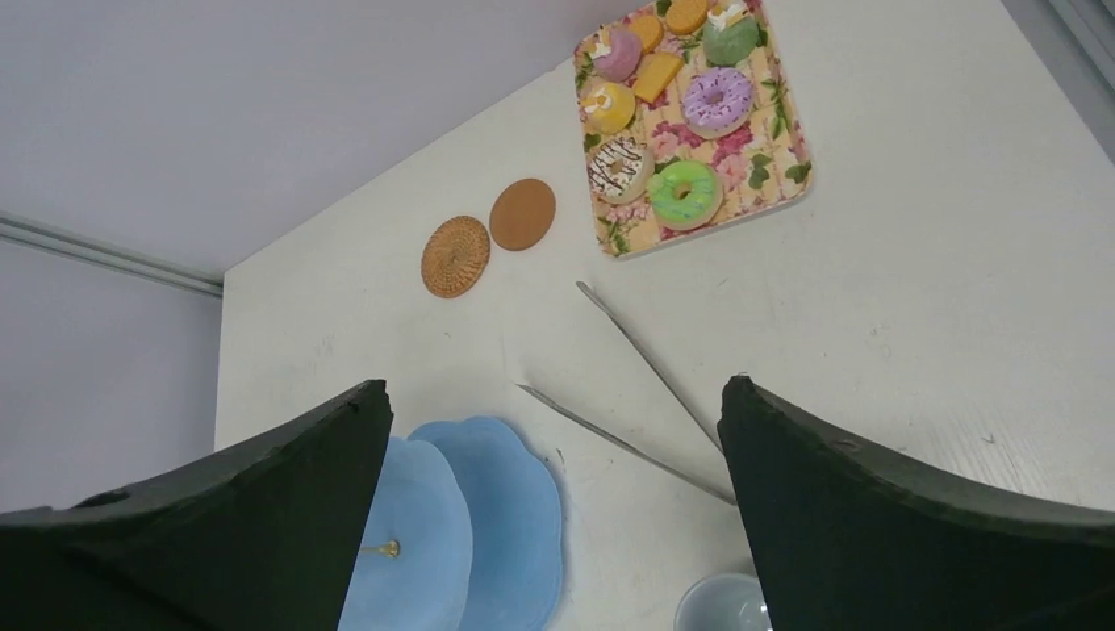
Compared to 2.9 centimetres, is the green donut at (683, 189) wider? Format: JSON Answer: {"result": true}
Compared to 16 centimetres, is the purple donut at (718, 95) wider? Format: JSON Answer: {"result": false}
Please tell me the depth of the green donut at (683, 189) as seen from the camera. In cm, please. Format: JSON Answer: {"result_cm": 55.5}
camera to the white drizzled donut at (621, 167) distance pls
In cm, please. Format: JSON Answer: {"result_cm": 59.5}
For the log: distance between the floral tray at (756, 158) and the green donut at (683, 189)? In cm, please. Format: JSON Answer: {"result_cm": 7.4}
